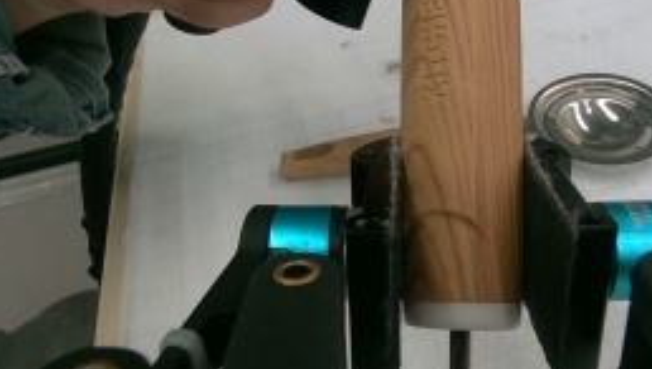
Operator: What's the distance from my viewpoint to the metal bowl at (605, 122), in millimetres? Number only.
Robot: 264
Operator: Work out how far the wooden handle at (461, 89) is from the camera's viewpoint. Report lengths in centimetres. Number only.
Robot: 7.7
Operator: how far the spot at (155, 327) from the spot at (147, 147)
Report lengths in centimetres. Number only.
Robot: 13.0
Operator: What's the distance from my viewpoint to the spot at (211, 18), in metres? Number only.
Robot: 0.211
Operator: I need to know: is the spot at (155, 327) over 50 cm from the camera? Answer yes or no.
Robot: No.
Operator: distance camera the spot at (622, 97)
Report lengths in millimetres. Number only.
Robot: 274
